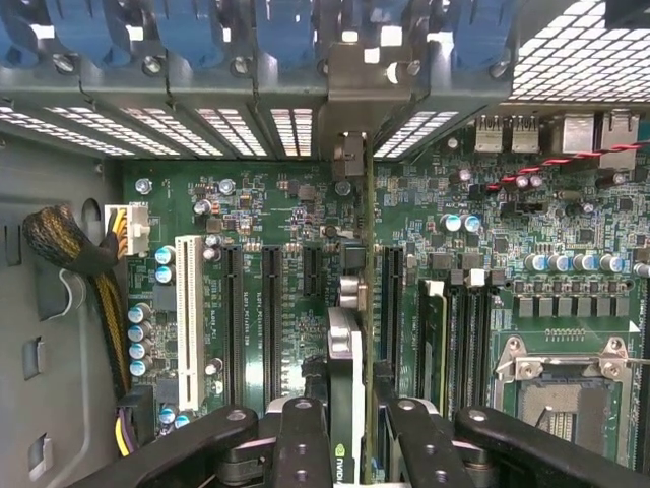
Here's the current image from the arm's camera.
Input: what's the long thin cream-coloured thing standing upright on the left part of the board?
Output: it's an expansion slot on the motherboard.
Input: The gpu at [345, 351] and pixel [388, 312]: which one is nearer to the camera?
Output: gpu at [345, 351]
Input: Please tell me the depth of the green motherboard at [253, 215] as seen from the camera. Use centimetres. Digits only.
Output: 20.3
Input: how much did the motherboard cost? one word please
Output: unknown
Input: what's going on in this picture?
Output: a black gripper is reaching into an open computer case, around a card standing up from a green motherboard.
